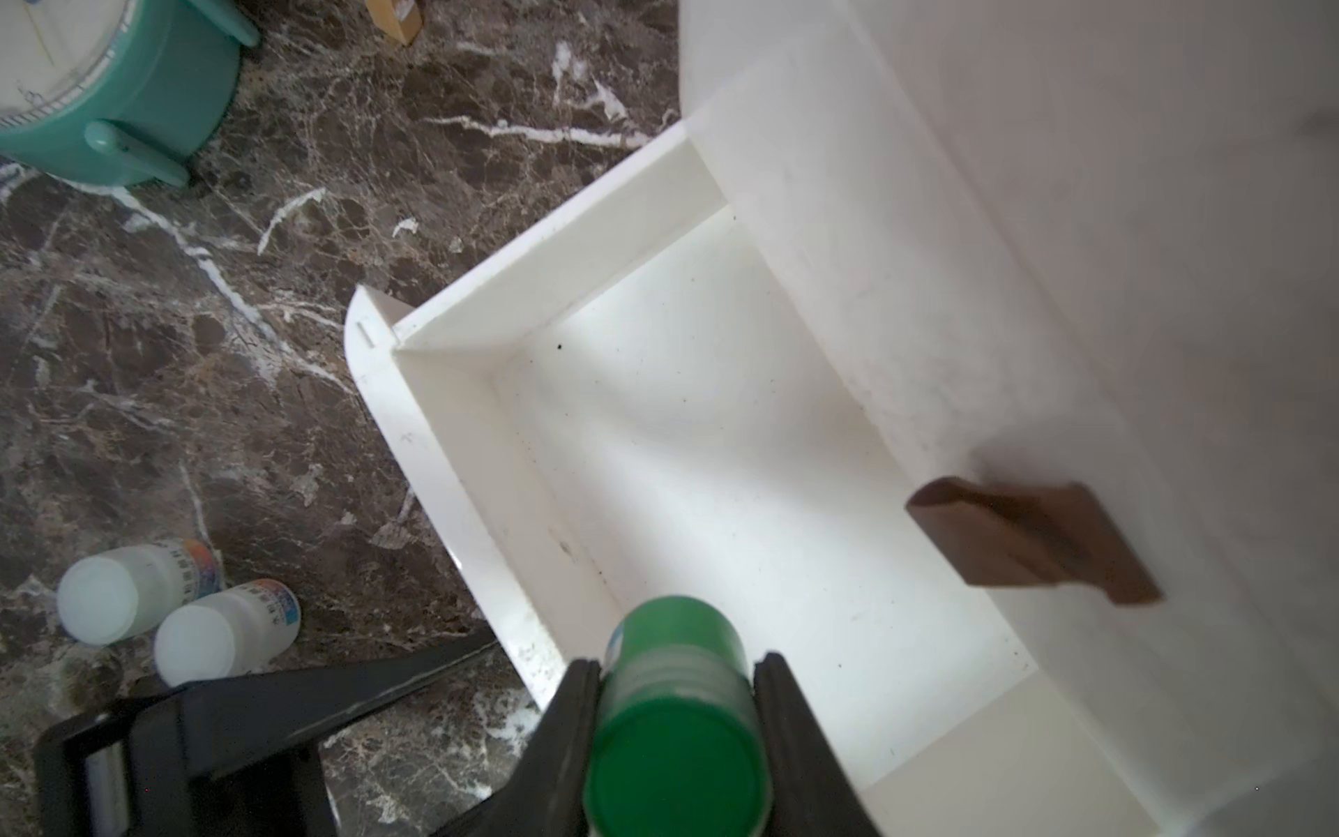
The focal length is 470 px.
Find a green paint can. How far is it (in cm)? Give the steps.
Location: (676, 777)
Edge pixels: (598, 716), (757, 716)
Apparent span = 757 - 598 = 159 px
Real span ≈ 2.5 cm
Distance = focal length · real span / apparent span = 470 · 2.5 / 159 = 7.4 cm
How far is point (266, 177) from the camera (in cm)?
21.8
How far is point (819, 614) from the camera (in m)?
0.204
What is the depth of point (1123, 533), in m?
0.071
